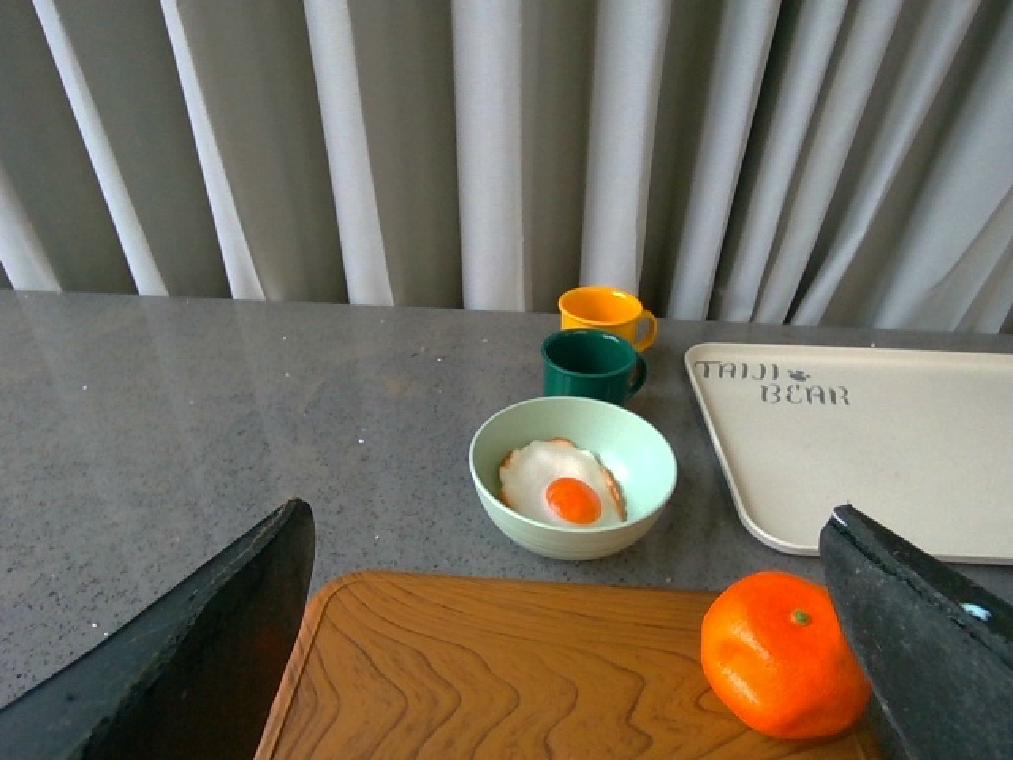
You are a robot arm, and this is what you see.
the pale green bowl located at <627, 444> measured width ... 12.4 centimeters
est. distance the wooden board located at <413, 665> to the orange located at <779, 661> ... 17.4 centimeters
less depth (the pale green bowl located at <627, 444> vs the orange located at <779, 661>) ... the orange
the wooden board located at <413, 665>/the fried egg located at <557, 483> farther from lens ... the fried egg
